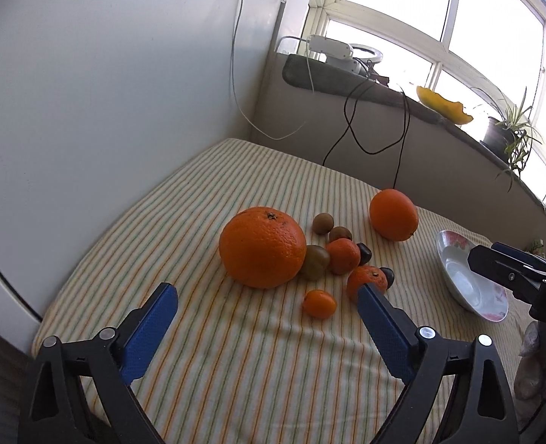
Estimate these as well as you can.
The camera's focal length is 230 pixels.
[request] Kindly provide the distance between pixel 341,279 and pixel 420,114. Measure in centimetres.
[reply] 49.2
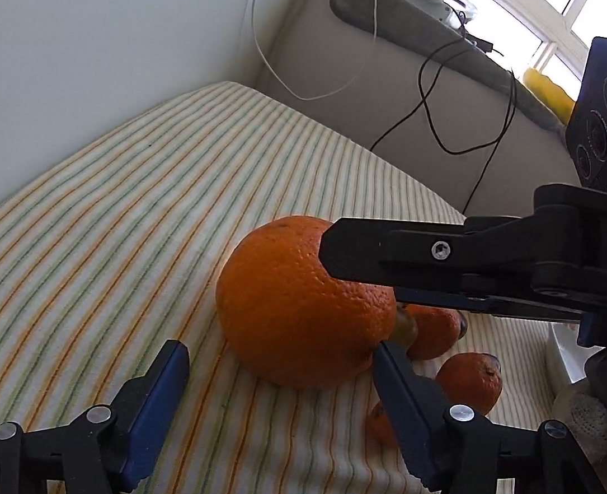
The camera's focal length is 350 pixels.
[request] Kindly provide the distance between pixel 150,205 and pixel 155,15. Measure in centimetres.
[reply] 12.9
